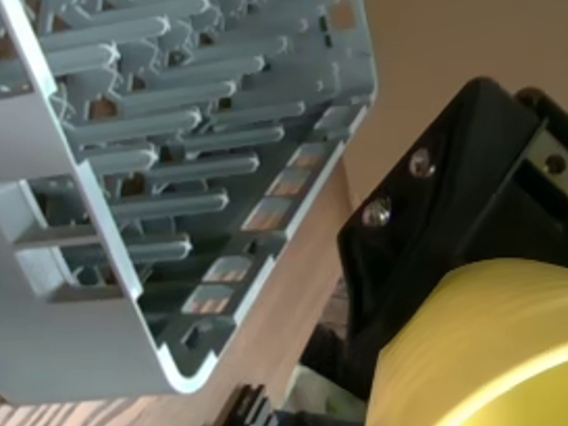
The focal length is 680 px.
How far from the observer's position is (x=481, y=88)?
0.519 feet

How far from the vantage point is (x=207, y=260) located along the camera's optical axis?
45.7 centimetres

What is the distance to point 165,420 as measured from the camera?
19.47 inches

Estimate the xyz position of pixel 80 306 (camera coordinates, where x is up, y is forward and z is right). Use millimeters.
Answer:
(-43, 321, -92)

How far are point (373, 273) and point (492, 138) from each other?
0.138 ft

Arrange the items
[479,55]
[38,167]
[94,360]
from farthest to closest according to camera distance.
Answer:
[479,55]
[94,360]
[38,167]

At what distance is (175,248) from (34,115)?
11.5 centimetres

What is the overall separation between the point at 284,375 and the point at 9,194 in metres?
0.433

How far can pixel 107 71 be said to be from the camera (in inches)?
16.77

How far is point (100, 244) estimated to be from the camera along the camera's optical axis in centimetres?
29.7

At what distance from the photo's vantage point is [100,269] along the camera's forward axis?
12.50 inches

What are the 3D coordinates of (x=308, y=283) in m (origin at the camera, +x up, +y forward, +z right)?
(-0.079, 0.757, 0.030)

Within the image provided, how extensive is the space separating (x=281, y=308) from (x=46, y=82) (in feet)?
1.485

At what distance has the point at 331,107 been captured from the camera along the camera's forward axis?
699 mm

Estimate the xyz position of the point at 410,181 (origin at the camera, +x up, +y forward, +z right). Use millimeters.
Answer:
(8, 168, 32)

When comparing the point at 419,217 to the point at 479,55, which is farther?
the point at 479,55

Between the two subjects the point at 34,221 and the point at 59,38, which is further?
the point at 59,38

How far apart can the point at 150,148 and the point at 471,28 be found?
0.550 meters

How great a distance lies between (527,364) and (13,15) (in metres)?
0.240

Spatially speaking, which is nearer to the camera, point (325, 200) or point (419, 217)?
point (419, 217)

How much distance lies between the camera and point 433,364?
0.086 m

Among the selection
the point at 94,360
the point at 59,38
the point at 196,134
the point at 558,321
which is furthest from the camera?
the point at 196,134

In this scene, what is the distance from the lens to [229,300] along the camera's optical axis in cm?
41.3
